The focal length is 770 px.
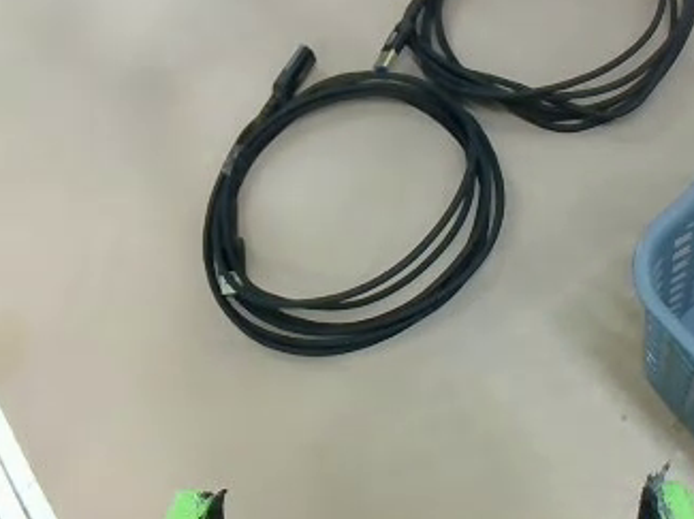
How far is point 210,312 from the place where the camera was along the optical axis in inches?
16.99

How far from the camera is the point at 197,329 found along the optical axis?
1.412 ft

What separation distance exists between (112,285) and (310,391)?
15.0cm

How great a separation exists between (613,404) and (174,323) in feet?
0.805

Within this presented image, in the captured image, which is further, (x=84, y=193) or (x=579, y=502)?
(x=84, y=193)

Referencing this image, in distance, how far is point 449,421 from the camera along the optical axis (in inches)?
14.58

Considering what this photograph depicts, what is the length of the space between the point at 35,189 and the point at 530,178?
0.333 meters

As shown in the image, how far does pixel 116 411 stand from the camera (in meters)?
0.427

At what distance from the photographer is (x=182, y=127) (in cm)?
48.8

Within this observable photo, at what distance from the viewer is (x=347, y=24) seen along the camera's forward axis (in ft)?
1.578

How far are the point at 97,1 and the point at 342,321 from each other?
346 mm

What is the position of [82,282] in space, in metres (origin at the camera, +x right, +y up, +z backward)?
(-0.167, -0.014, -0.468)

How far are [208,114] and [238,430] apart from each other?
0.204 meters

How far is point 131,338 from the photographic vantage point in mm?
442

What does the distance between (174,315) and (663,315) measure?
28.6 cm

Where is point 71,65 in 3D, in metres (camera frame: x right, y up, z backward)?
(-0.209, 0.146, -0.545)

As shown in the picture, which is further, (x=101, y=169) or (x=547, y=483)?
(x=101, y=169)

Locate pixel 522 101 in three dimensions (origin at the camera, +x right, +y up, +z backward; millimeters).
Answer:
(95, 87, -410)

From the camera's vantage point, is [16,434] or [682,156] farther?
[16,434]

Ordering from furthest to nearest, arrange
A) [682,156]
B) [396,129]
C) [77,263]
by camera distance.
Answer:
[77,263] > [396,129] > [682,156]

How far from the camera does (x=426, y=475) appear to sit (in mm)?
364

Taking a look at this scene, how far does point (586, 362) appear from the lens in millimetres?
361

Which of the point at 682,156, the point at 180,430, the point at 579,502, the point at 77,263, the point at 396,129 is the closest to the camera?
the point at 579,502
